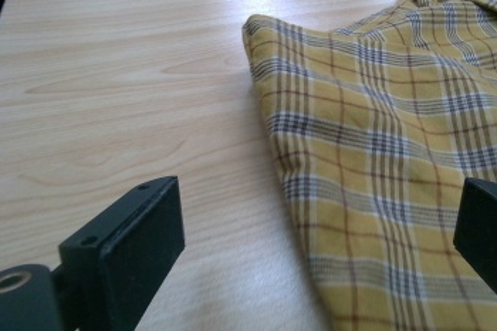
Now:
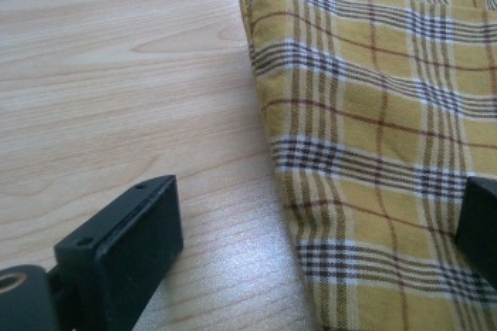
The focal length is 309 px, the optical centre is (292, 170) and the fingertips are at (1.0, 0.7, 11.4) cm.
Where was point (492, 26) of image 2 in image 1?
[412, 56]
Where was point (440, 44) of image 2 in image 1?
[378, 66]
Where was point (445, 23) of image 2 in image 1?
[381, 52]
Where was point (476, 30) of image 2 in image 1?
[402, 58]
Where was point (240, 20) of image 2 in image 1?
[242, 50]
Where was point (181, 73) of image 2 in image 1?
[198, 87]
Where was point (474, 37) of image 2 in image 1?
[401, 62]
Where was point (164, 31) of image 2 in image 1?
[185, 59]
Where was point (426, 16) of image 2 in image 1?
[368, 48]
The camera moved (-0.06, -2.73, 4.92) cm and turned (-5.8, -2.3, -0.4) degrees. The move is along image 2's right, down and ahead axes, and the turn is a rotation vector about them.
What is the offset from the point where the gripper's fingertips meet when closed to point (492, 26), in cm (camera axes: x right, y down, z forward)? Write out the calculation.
Same point in image 1: (412, 56)
Lens distortion: small
With the camera's turn undone = (412, 56) rotated by (5.8, 2.3, 0.4) degrees = (433, 18)
Disparity in x = 433 - 492 = -59 px
Pixels from centre = 433 - 292 = 141 px
Depth = (focal length × move right - pixels from centre × move ahead) / disparity = (309 × (-0.06) - 141 × 4.92) / (-59) = (-18.54 - 693.72) / (-59) = -712.26 / (-59) = 12.1 cm
Right of the camera = (x - centre x) × depth / focal length = (492 - 292) × 12.1 / 309 = 7.8 cm
Down from the camera = (y - centre y) × depth / focal length = (26 - 170) × 12.1 / 309 = -5.6 cm
From the fingertips = (right, down, depth) - fingertips = (7.8, -5.6, 12.1) - (1.0, 0.7, 11.4) = (6.8, -6.3, 0.7) cm
Between the fingers? no
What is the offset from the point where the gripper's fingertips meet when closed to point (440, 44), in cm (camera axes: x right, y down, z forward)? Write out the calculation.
Same point in image 1: (378, 66)
Lens distortion: small
With the camera's turn undone = (378, 66) rotated by (5.8, 2.3, 0.4) degrees = (396, 29)
Disparity in x = 396 - 440 = -44 px
Pixels from centre = 396 - 292 = 104 px
Depth = (focal length × move right - pixels from centre × move ahead) / disparity = (309 × (-0.06) - 104 × 4.92) / (-44) = (-18.54 - 511.68) / (-44) = -530.22 / (-44) = 12.1 cm
Right of the camera = (x - centre x) × depth / focal length = (440 - 292) × 12.1 / 309 = 5.8 cm
Down from the camera = (y - centre y) × depth / focal length = (44 - 170) × 12.1 / 309 = -4.9 cm
From the fingertips = (right, down, depth) - fingertips = (5.8, -4.9, 12.1) - (1.0, 0.7, 11.4) = (4.8, -5.6, 0.7) cm
Between the fingers? no
